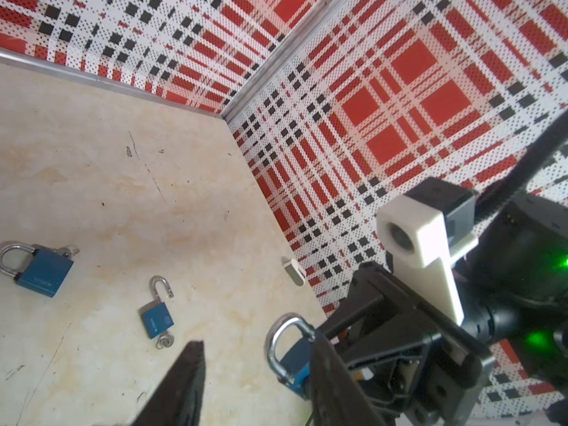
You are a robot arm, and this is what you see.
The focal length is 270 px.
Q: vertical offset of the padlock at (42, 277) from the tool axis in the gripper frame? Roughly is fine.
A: Down by 13 cm
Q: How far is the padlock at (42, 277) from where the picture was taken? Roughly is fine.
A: Roughly 31 cm
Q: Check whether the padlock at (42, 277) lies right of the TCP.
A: No
